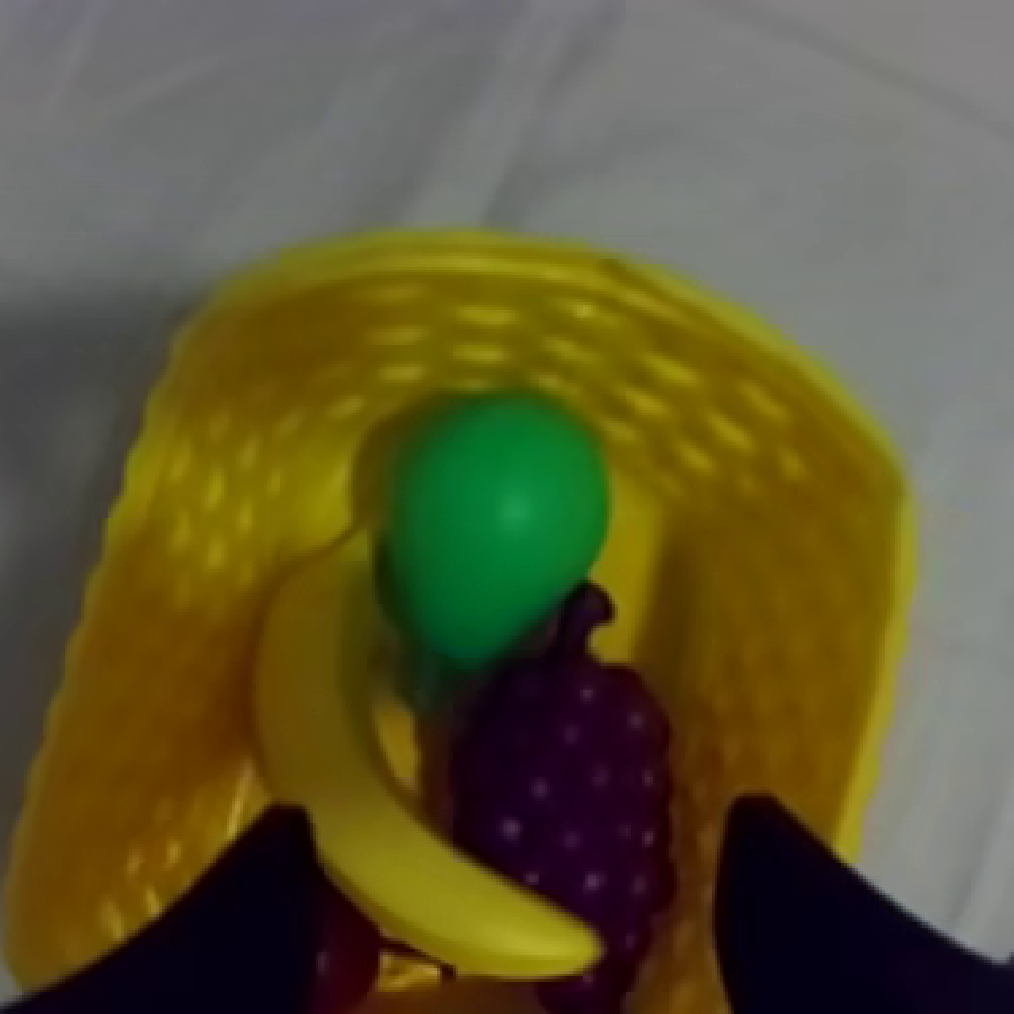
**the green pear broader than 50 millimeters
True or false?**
True.

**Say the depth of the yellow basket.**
Around 259 millimeters.

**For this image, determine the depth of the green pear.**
Around 273 millimeters.

